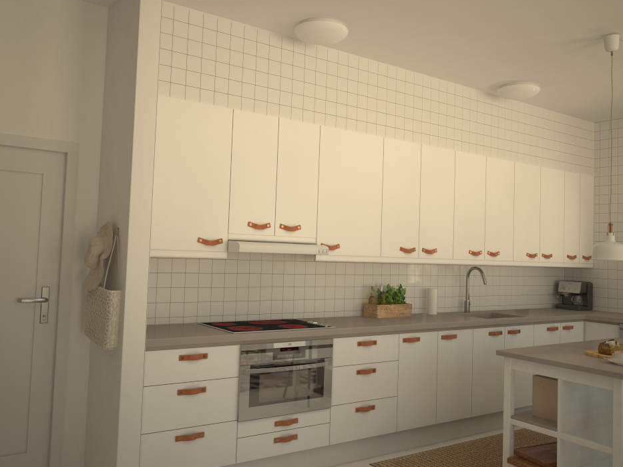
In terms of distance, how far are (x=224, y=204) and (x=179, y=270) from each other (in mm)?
567

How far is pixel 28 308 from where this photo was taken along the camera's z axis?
343cm

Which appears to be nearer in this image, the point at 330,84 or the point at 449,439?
the point at 330,84

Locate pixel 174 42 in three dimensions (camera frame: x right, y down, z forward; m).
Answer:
(-0.83, -1.15, 3.56)

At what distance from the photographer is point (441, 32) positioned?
3.86 metres

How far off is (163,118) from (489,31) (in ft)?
7.08

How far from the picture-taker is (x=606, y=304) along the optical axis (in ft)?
19.8

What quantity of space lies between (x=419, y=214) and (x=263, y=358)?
184cm

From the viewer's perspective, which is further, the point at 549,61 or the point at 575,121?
the point at 575,121

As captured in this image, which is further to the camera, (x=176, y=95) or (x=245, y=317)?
(x=245, y=317)

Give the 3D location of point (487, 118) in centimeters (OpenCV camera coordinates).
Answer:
(156, -102, 523)

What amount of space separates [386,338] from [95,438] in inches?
78.1

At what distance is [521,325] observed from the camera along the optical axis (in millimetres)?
5111

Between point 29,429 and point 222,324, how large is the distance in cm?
125

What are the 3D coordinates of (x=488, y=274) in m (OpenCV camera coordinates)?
(1.71, 0.39, 5.71)

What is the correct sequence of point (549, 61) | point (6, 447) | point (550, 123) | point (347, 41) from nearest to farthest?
point (6, 447), point (347, 41), point (549, 61), point (550, 123)

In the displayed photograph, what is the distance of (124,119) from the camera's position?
327 cm

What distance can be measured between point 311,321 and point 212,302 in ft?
2.42

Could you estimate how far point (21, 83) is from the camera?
3375mm

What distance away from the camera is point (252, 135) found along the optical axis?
3854 millimetres

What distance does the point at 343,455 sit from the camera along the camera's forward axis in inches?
159

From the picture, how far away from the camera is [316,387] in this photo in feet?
12.6

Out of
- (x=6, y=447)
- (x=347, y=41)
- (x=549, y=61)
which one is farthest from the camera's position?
(x=549, y=61)
